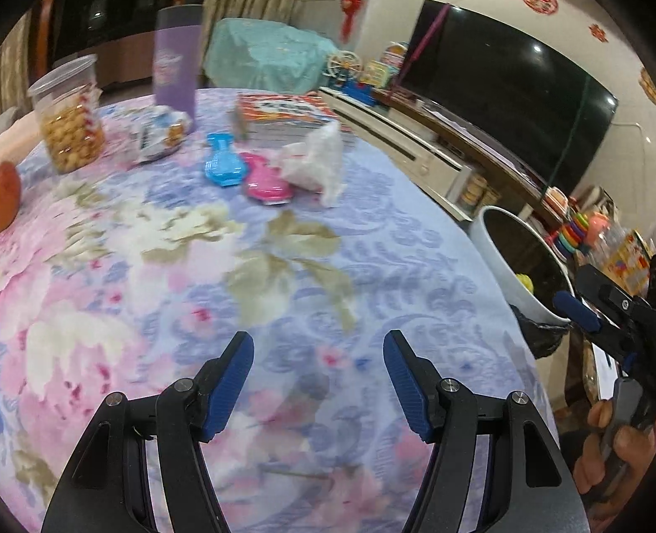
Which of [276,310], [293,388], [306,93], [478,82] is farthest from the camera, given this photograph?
[306,93]

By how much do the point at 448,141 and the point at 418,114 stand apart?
0.740ft

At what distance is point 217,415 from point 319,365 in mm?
81

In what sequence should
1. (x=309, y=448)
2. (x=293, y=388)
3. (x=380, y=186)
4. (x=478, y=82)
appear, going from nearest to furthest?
(x=309, y=448) < (x=293, y=388) < (x=380, y=186) < (x=478, y=82)

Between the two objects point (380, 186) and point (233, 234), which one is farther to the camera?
point (380, 186)

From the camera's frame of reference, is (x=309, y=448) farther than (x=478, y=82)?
No

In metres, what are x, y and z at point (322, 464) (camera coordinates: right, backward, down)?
(-0.002, -0.105, 0.102)

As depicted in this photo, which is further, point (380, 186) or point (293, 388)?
point (380, 186)

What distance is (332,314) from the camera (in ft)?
0.546

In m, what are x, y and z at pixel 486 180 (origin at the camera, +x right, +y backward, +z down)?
(0.801, -1.074, -0.432)

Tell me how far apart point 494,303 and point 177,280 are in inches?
10.50

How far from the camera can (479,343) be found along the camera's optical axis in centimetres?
18.2

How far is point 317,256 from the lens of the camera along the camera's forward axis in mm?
193

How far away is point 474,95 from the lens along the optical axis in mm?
973

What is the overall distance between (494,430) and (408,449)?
0.079 m

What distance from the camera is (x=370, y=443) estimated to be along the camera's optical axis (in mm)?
117

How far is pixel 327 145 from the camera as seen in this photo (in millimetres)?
212

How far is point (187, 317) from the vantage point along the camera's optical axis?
136mm

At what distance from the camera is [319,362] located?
0.469ft

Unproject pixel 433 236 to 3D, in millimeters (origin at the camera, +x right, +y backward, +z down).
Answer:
(107, -244, -30)

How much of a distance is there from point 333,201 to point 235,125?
0.711 ft

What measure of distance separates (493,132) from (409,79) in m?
0.575

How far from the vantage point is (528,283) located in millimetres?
293
